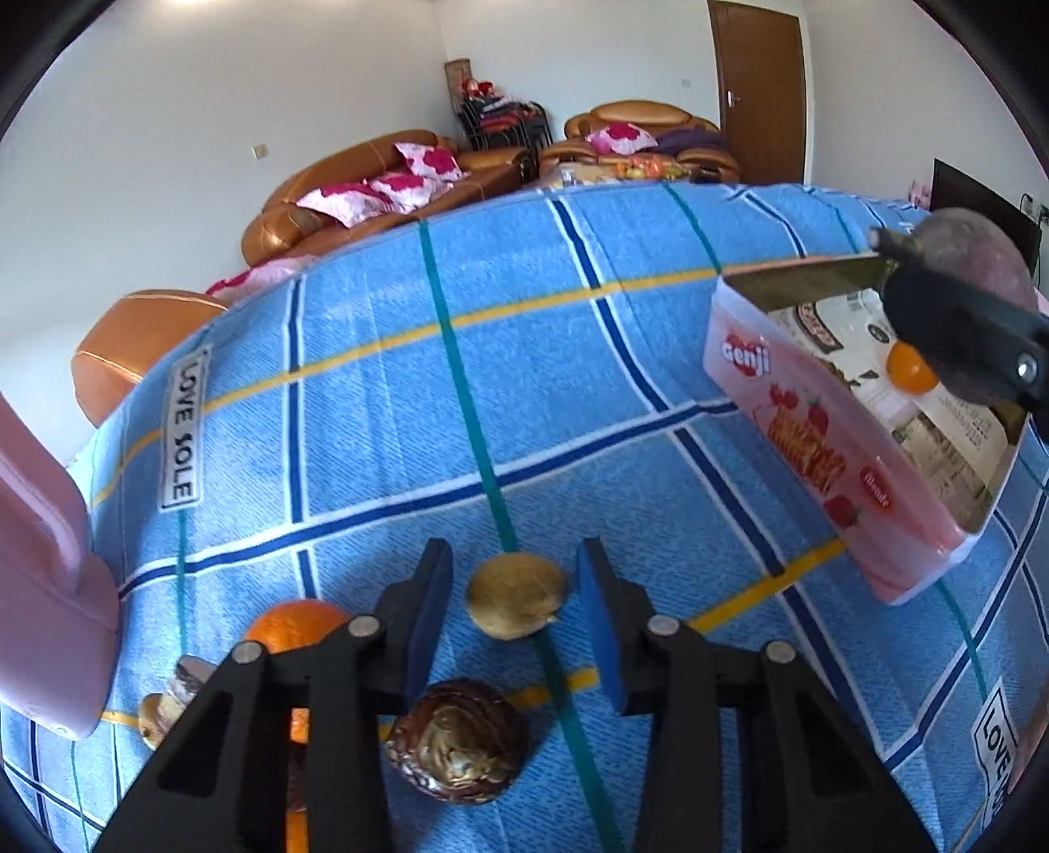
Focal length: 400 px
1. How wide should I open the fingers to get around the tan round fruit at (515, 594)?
1in
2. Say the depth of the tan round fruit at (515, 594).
4in
